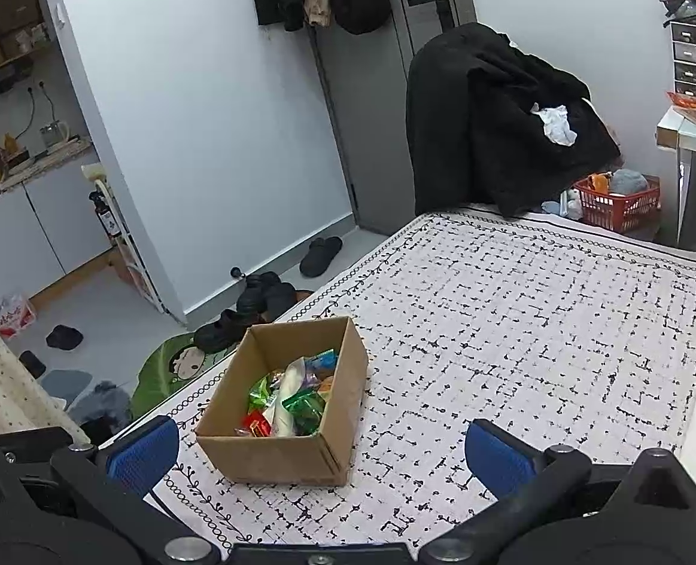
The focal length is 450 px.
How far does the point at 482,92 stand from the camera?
2.700 feet

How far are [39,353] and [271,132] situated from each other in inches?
59.40

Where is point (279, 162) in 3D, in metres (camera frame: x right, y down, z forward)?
(-0.273, -0.493, 1.767)

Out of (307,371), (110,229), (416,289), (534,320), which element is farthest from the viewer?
(110,229)

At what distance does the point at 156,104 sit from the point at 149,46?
218 millimetres

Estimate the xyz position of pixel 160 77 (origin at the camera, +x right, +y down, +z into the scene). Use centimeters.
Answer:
(-63.7, -72.7, 134.1)

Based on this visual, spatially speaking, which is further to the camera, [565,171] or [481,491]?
[565,171]

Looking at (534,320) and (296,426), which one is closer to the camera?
(296,426)

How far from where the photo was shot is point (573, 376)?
503 mm

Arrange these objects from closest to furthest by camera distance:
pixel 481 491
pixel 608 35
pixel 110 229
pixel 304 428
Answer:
pixel 481 491
pixel 304 428
pixel 608 35
pixel 110 229

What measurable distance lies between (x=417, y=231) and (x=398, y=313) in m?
0.263

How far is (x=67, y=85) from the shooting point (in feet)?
7.833

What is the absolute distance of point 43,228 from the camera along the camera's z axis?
217.9 cm

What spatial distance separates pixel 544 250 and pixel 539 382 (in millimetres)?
323

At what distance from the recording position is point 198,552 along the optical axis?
5.1 centimetres

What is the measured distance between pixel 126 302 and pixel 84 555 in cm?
222.0

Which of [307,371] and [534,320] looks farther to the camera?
[534,320]

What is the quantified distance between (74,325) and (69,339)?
0.699 ft

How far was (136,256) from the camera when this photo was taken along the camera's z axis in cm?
171.2

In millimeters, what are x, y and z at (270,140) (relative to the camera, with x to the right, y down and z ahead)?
(-302, -574, 1715)

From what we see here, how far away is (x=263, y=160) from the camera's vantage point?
1720 millimetres

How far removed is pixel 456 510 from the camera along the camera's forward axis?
1.308ft

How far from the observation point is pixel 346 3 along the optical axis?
51.94 inches
